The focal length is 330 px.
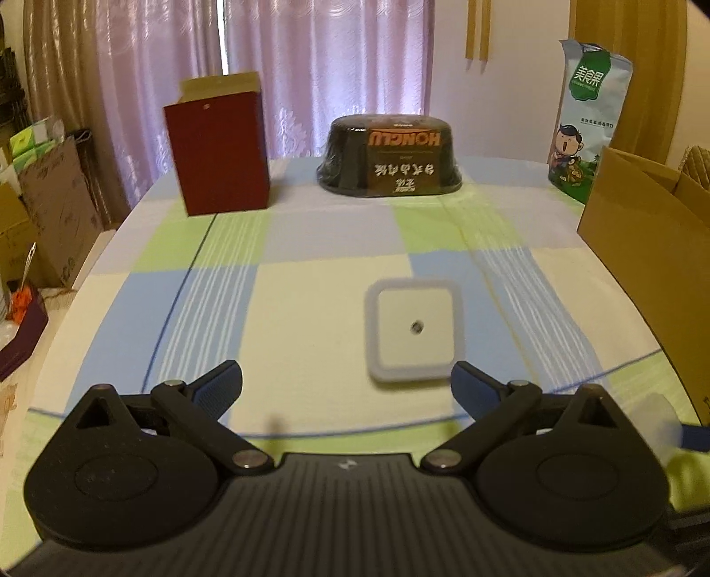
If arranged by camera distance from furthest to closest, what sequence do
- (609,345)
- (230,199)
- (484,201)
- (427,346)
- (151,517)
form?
(484,201)
(230,199)
(609,345)
(427,346)
(151,517)

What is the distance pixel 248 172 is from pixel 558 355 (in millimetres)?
364

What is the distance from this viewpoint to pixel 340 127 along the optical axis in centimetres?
38.6

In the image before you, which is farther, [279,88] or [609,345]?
[279,88]

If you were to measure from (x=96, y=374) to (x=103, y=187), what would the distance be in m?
1.498

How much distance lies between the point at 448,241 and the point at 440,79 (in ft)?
3.365

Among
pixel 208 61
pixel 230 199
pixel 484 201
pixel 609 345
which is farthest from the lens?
pixel 208 61

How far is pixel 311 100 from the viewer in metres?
1.181

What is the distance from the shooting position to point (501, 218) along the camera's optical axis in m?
0.380

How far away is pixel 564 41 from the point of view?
14.32 inches

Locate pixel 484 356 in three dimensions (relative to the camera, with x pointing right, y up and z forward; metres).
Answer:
(0.101, -0.054, 0.227)

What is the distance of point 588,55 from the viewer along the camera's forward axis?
32.6cm

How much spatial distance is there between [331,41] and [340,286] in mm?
1192

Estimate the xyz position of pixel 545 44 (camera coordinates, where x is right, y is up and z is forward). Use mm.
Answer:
(420, 509, 472)

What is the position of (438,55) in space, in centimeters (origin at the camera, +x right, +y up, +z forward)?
(33.8, 85.4, 99.7)

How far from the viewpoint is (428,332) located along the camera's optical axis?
0.658 ft

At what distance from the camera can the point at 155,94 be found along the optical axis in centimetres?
100.8

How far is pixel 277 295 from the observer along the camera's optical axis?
276 millimetres

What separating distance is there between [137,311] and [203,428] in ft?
0.797

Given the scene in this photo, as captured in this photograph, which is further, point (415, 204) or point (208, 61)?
point (208, 61)

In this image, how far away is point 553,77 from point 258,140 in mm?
612

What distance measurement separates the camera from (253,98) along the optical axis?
11.71 inches
